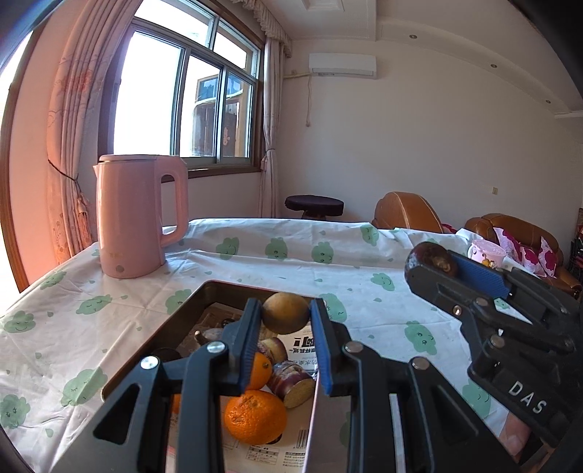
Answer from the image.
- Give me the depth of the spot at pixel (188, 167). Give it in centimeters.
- Approximately 138.7 cm.
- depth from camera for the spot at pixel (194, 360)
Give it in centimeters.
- It's about 6.9 cm away.
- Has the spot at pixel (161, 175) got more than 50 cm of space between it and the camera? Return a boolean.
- False
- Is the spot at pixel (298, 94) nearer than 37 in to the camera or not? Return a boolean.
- False
